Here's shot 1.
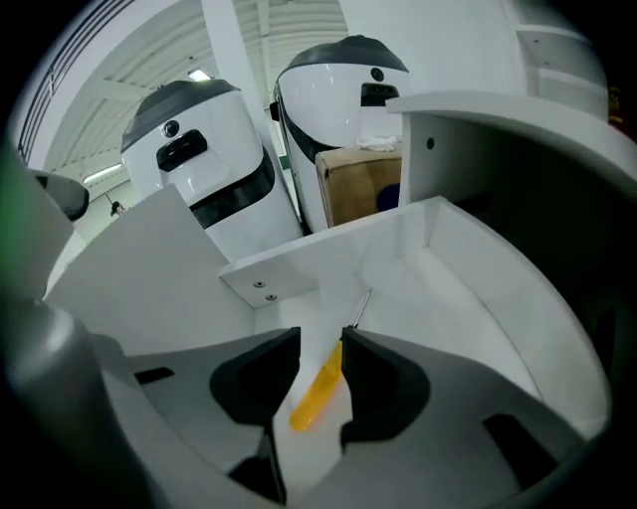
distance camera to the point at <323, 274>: 19.4 cm
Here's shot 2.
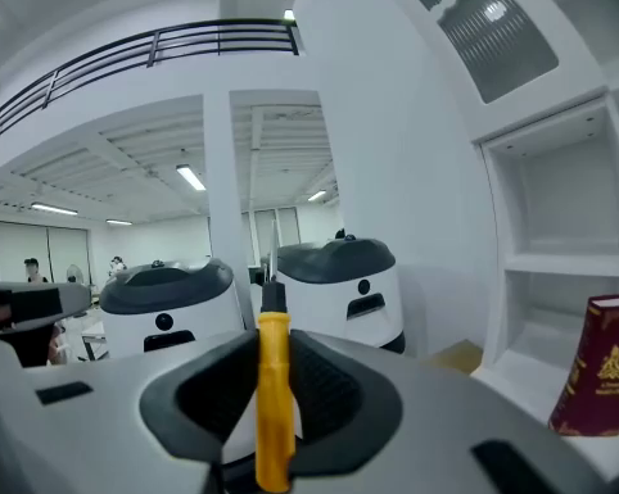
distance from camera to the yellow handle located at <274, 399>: 9.5 cm
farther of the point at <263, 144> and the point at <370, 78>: The point at <263, 144>
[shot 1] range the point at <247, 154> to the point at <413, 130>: 52.2 cm
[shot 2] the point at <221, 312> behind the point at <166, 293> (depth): 11.1 cm
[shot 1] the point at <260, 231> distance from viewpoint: 58.9 cm
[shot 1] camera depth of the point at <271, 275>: 17.7 cm
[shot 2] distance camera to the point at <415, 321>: 94.8 cm
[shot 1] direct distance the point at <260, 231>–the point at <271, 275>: 46.8 cm
